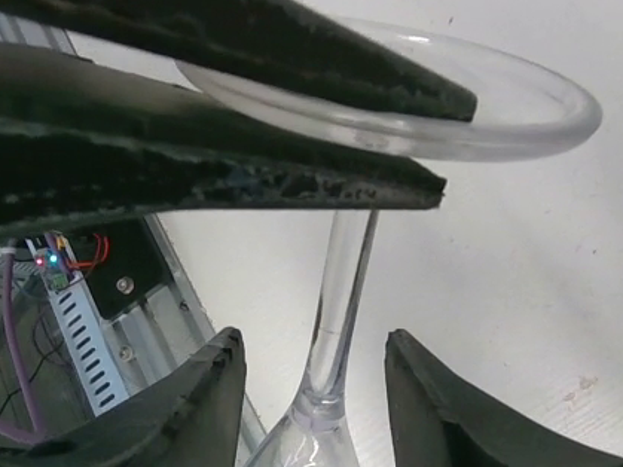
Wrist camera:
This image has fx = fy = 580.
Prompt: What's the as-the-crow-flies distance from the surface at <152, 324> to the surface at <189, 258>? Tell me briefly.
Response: Approximately 62mm.

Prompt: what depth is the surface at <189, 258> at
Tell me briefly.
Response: 461mm or so.

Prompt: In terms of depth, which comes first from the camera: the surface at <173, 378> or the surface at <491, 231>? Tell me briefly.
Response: Closer: the surface at <173, 378>

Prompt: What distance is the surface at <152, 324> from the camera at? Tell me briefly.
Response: Approximately 463mm.

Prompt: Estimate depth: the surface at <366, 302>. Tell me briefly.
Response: Roughly 404mm.

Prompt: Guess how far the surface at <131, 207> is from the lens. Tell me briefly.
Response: Looks like 57mm.

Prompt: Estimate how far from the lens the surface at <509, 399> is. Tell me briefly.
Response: 357mm from the camera.

